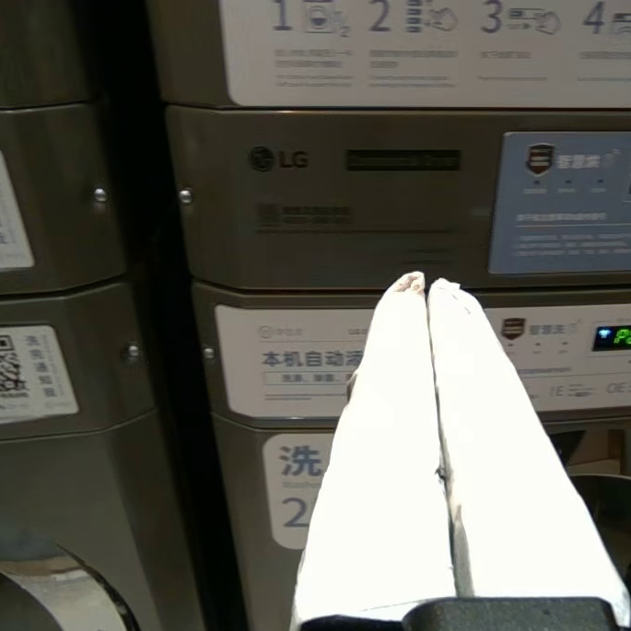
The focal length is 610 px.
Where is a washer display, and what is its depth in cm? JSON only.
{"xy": [605, 199], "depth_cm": 43.1}
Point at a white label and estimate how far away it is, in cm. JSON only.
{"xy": [552, 53], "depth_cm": 37.9}
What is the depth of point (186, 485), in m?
0.616
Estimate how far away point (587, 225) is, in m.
0.440
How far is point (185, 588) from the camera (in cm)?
66.7
